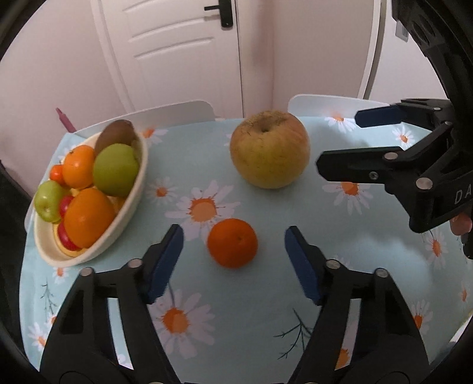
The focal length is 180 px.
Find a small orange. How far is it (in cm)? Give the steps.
Position in the image: (232, 246)
Opposite edges: (210, 254), (255, 232)
Span in pixels = √((255 − 210)² + (254 − 232)²) = 50 px
True span ≈ 3.4 cm
Depth = focal length × true span / span in pixels = 180 × 3.4 / 50 = 12.2 cm
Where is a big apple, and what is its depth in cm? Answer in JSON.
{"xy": [269, 149], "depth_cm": 13.0}
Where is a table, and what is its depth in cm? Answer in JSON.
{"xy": [266, 212], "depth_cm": 16.1}
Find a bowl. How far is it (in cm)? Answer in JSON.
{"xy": [130, 203], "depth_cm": 13.4}
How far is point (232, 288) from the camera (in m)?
0.122
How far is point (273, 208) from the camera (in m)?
0.164
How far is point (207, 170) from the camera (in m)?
0.197
